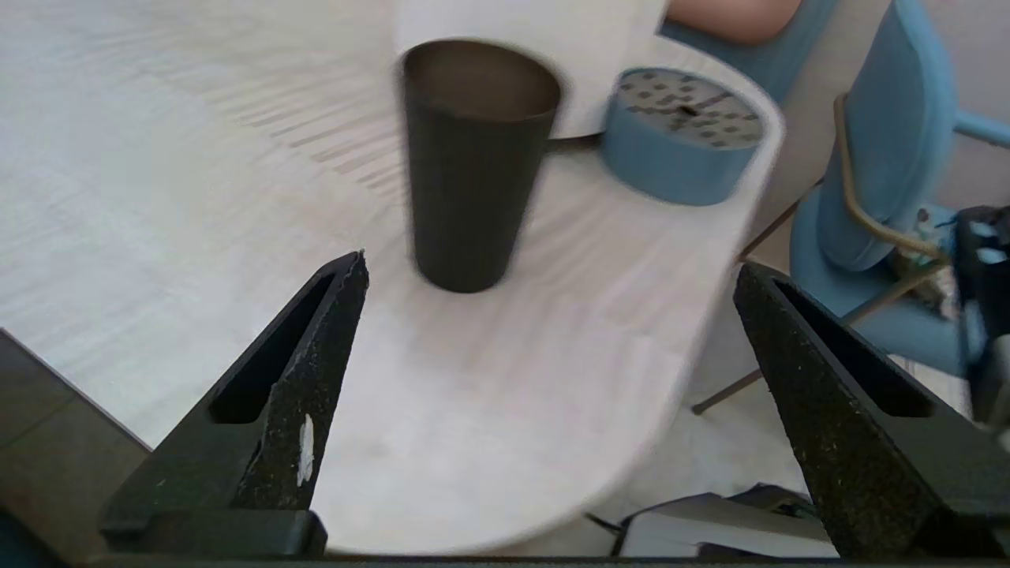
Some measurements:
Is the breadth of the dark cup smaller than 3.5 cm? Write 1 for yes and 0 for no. 0
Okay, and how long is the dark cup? 12.6 cm.
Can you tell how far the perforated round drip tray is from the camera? 40.1 cm.
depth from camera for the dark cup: 25.9 cm.
